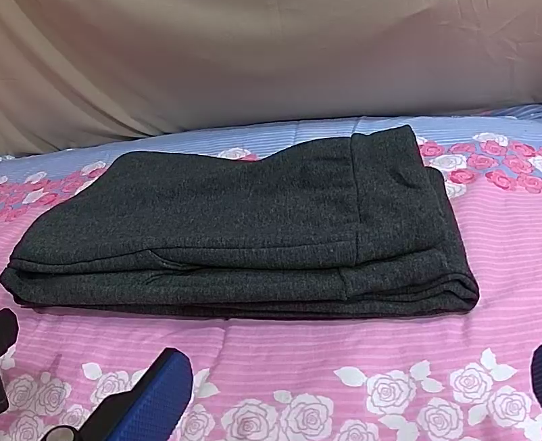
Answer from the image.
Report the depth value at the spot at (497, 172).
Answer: 34.1cm
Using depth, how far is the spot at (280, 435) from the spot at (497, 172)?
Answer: 30.4cm
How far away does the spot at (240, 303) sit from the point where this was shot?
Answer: 23.4cm
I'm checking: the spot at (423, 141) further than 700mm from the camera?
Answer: nope
